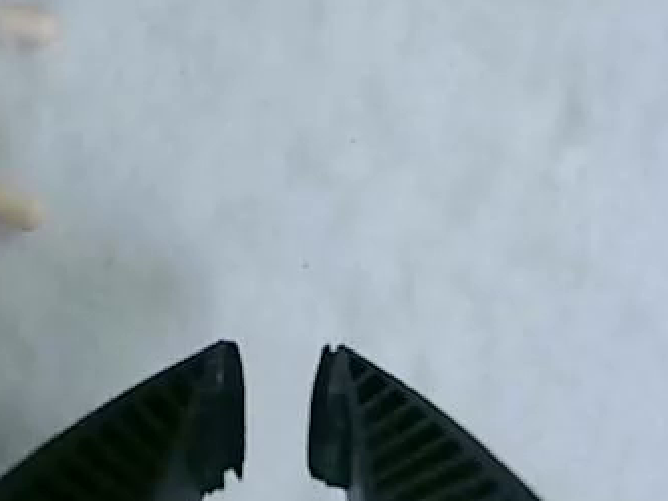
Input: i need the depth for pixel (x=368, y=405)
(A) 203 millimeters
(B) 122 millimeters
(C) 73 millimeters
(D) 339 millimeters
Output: (B)
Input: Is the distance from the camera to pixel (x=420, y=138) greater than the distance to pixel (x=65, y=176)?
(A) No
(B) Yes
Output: (B)
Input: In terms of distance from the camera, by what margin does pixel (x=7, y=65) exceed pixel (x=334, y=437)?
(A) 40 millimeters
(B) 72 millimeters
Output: (B)
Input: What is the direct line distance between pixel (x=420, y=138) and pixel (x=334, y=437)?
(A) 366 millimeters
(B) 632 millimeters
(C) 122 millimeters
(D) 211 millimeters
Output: (C)
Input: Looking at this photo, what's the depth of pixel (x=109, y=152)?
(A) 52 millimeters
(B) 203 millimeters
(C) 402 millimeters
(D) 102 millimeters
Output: (B)
